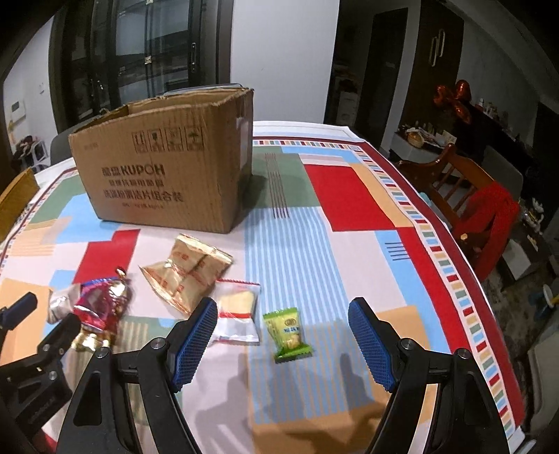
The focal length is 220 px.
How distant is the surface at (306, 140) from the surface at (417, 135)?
75.2 in
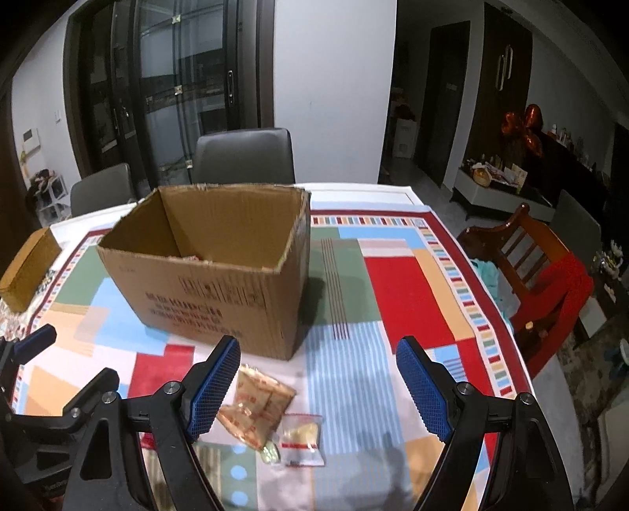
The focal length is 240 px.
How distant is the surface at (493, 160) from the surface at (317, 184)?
89.9 in
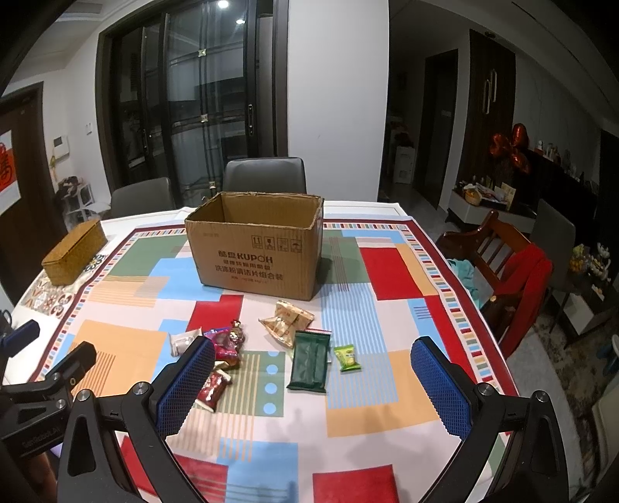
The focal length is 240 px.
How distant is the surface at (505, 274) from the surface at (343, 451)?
27.7 in
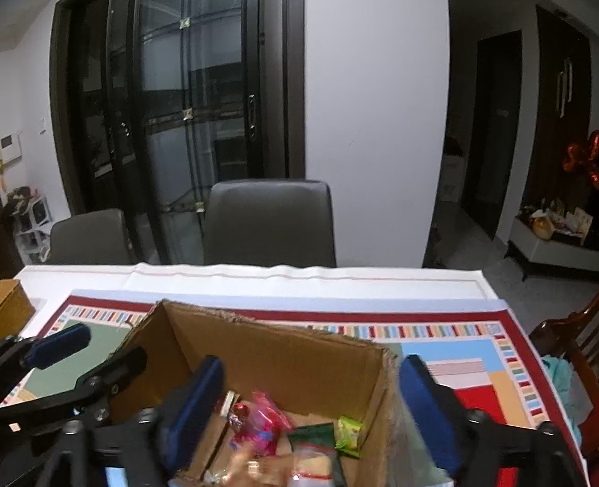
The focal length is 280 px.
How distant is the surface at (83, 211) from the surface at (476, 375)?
85.4 in
